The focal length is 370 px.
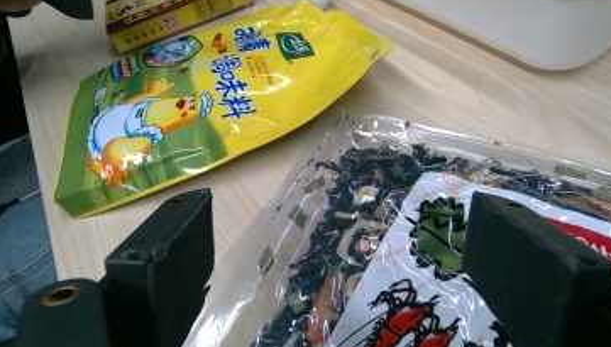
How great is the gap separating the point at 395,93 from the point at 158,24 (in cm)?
20.7

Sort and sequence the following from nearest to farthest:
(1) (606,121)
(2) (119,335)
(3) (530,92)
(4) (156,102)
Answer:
(2) (119,335) → (1) (606,121) → (3) (530,92) → (4) (156,102)

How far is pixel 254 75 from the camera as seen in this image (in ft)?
0.73

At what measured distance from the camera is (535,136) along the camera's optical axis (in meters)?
0.18

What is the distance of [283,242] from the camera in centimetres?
16.9

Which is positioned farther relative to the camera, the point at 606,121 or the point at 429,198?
the point at 606,121

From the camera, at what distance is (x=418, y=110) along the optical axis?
207 mm

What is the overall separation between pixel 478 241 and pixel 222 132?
147 mm

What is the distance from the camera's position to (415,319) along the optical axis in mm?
126

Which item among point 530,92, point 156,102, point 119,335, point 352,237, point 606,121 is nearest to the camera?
point 119,335

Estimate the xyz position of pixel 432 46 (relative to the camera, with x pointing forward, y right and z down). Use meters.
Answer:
(0.238, 0.081, -0.081)

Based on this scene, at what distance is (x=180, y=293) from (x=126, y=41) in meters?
0.29

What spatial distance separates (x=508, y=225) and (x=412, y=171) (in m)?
0.09

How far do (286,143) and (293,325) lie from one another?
104 mm

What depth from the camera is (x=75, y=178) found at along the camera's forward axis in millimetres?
205

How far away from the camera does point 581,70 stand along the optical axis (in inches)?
7.93

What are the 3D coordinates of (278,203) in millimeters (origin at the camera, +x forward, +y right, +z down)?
(185, -14, 15)

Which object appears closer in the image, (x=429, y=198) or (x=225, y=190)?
(x=429, y=198)

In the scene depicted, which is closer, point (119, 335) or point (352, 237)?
point (119, 335)

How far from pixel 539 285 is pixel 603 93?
170mm

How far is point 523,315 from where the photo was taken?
7.5 cm

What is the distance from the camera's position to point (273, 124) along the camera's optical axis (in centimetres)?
20.0

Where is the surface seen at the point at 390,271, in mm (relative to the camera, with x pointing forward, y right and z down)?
(138, 32, 37)
